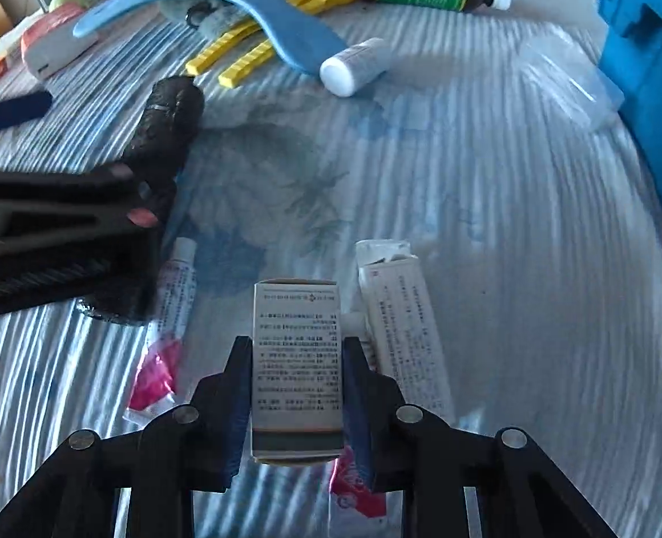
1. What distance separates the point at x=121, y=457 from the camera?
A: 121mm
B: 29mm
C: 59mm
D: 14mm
C
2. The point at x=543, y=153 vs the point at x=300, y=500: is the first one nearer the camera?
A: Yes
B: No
B
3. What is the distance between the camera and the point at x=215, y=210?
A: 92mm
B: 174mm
B
